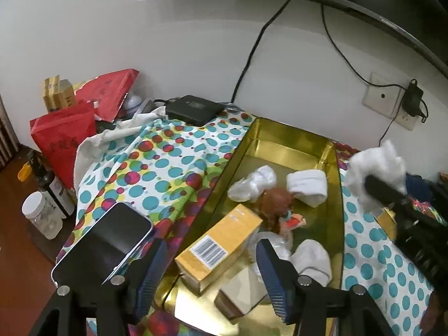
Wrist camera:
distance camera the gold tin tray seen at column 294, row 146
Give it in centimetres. Approximately 33.2 cm.
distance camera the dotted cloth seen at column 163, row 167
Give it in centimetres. Approximately 30.5 cm.
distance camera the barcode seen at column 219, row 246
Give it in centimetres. Approximately 15.6 cm.
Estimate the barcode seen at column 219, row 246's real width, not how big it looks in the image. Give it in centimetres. Approximately 2.5 cm.
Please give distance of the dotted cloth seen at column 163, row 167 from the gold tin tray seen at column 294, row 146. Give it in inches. Approximately 9.3 in.
